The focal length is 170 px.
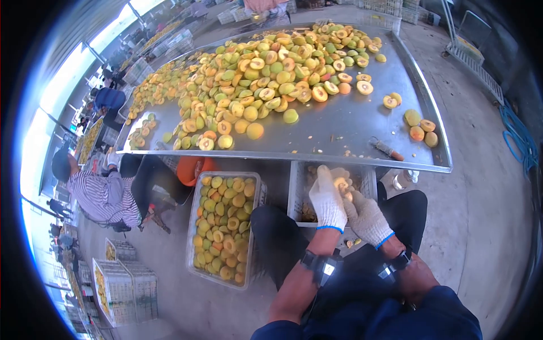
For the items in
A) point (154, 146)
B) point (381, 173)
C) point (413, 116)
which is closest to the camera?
point (413, 116)

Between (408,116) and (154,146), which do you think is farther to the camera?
(154,146)

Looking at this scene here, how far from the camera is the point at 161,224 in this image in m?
1.04

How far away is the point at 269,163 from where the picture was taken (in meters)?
1.05

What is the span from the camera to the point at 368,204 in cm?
34.4

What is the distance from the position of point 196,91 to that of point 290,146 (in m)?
0.74

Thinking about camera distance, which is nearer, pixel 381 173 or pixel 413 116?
pixel 413 116

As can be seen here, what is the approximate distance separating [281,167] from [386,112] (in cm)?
66.2

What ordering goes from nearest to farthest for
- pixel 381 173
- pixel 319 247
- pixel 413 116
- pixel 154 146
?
pixel 319 247 < pixel 413 116 < pixel 381 173 < pixel 154 146

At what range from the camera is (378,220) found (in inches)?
12.90

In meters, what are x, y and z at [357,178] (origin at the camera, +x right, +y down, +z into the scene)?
(0.398, 0.020, 0.933)

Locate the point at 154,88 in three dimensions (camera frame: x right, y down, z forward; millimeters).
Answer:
(-1074, -699, 966)

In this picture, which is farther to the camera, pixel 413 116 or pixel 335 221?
pixel 413 116

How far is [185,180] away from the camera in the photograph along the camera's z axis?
980 millimetres

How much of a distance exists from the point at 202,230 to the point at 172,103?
0.92 meters

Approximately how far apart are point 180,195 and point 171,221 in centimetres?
24.6

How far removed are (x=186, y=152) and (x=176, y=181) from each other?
21.47 inches

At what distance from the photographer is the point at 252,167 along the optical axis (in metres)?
1.06

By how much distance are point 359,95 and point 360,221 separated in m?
0.56

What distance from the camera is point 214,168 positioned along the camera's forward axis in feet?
3.12

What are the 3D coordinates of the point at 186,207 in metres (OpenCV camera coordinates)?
(-0.723, 0.231, 1.089)

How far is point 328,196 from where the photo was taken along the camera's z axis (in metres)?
0.35

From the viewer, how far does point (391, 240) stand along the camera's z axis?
0.31 metres
